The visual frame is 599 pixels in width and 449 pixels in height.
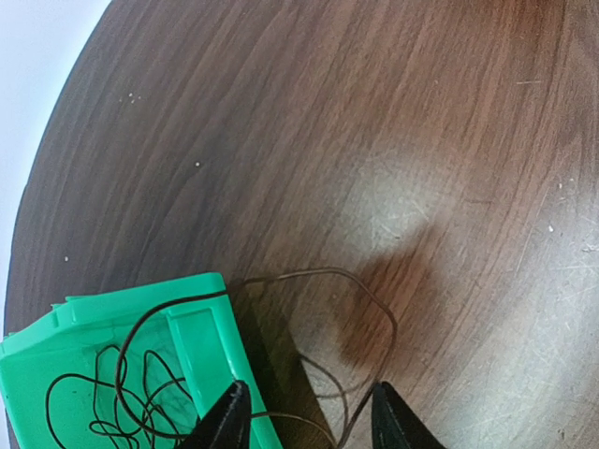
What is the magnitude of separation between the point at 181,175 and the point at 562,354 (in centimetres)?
23.1

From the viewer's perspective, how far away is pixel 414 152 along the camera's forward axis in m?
0.14

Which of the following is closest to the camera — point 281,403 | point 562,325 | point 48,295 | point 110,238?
point 562,325

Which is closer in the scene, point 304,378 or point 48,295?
point 304,378

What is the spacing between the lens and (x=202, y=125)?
176mm

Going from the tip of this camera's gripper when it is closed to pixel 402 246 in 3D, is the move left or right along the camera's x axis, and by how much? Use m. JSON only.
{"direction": "right", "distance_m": 0.042}

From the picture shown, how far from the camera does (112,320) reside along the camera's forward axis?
0.11m

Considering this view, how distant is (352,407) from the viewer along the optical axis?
13.9cm

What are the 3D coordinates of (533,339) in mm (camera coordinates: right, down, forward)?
(106, 50, 117)

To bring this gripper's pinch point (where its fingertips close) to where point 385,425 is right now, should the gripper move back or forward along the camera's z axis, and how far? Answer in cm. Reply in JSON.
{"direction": "back", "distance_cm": 1.7}

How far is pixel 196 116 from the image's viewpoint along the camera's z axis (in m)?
0.18

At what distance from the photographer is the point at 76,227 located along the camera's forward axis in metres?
0.21

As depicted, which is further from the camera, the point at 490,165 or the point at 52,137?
the point at 52,137

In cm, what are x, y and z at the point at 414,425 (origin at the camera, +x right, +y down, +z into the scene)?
(2.6, 4.7, 6.5)

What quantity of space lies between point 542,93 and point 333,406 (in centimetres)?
19.5

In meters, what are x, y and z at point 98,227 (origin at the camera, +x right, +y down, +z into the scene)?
(-0.154, -0.005, 0.199)

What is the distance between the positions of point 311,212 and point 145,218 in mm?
110

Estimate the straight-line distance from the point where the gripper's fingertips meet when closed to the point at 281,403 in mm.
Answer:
69

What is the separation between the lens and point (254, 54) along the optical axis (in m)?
0.17

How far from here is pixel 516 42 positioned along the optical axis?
125 millimetres

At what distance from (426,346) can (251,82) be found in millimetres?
170

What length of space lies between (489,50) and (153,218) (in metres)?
0.22

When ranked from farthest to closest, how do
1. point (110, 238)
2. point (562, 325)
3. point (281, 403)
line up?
1. point (110, 238)
2. point (281, 403)
3. point (562, 325)

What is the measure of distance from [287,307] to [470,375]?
9.6 cm

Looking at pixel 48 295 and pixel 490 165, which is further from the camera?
pixel 48 295

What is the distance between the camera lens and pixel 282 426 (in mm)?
149

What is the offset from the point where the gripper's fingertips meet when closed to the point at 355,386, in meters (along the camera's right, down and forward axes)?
(0.022, 0.021, 0.047)
